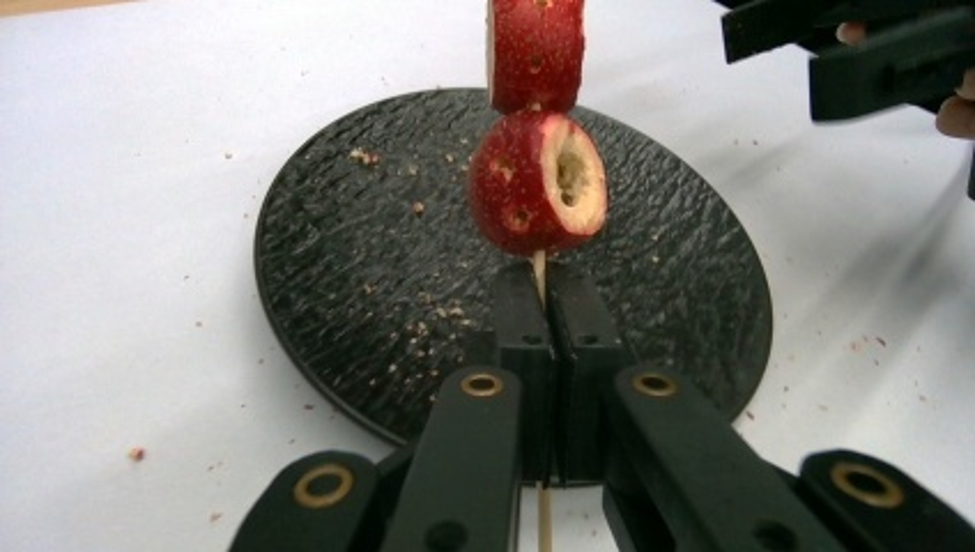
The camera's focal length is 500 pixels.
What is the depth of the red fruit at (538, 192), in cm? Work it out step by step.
Physical size ≈ 2.3 cm
Opposite edges: (538, 113), (538, 249)
Size in the image = 249 - 113 = 136 px
Distance from the camera = focal length · physical size / size in the image = 500 · 2.3 / 136 = 8.5 cm
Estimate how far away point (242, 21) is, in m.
0.320
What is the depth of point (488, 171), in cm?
8.4
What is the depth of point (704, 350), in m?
0.190
